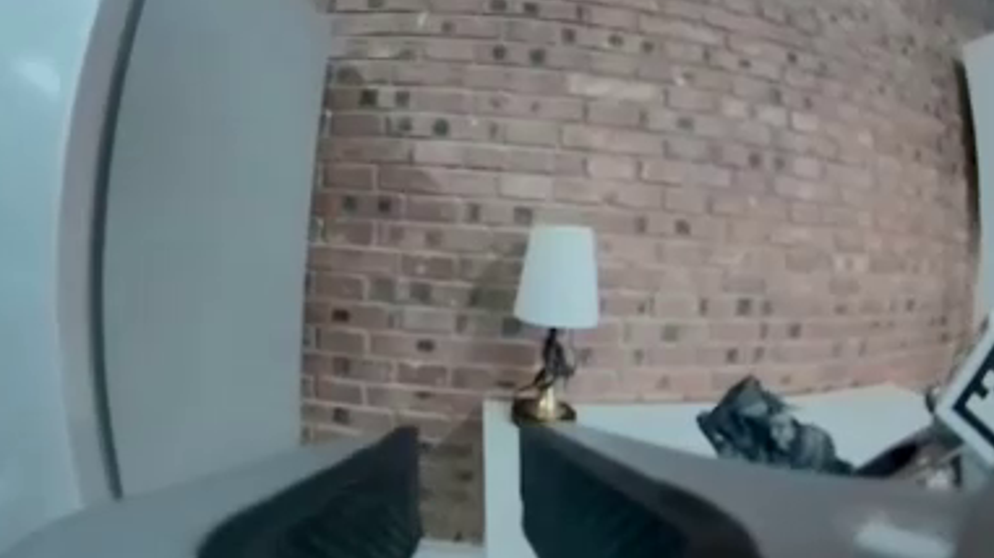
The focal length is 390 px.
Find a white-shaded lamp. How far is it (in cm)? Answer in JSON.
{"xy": [559, 264], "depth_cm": 66.5}
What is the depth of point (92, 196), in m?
0.248
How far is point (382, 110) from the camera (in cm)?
81.5
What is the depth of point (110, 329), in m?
0.271
